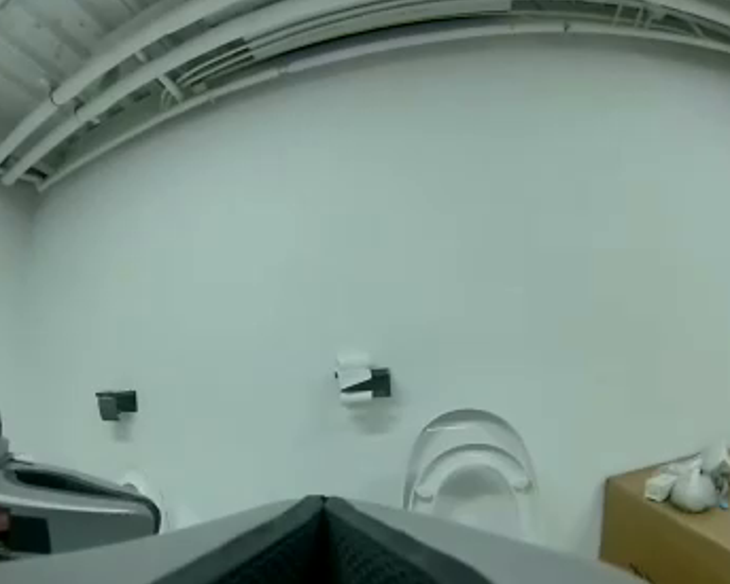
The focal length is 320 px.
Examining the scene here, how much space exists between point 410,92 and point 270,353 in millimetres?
1242

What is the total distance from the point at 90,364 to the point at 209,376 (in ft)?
2.577

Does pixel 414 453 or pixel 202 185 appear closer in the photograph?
pixel 414 453

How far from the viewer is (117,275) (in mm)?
1339

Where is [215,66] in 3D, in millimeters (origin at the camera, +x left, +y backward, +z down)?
(714, -1382, -1171)

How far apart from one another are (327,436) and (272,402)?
239mm

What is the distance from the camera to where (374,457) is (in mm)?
991

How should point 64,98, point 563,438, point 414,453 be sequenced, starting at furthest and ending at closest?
point 64,98, point 563,438, point 414,453

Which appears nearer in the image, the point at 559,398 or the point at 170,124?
the point at 559,398

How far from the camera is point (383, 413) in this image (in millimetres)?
1024

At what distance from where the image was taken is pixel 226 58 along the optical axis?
4.475ft

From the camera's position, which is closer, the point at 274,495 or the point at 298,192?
the point at 274,495

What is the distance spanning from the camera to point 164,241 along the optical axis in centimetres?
133.1

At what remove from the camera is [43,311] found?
1403 mm

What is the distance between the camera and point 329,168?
1277 millimetres

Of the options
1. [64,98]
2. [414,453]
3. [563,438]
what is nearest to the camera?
[414,453]

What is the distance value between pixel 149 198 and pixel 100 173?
23.34 inches

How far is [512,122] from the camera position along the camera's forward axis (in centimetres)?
122.0

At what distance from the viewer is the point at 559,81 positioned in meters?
1.244

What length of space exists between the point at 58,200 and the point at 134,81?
111.4cm

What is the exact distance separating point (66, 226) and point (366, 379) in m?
2.067

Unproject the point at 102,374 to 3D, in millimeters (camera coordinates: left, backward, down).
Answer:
(1278, -1224, 373)

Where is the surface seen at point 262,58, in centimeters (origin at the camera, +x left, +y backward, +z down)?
(48.1, -142.4, -120.3)
